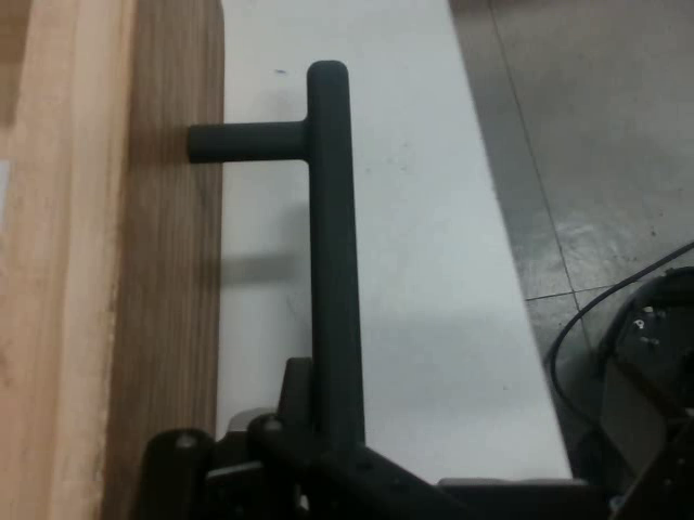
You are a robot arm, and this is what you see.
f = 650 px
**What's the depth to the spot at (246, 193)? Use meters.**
0.288 meters

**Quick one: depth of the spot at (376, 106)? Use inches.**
11.7 inches

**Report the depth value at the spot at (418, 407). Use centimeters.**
25.4 centimeters

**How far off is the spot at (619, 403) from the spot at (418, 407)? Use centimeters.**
10.2 centimeters

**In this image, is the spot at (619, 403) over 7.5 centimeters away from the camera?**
yes

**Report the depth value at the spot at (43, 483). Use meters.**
0.111 meters

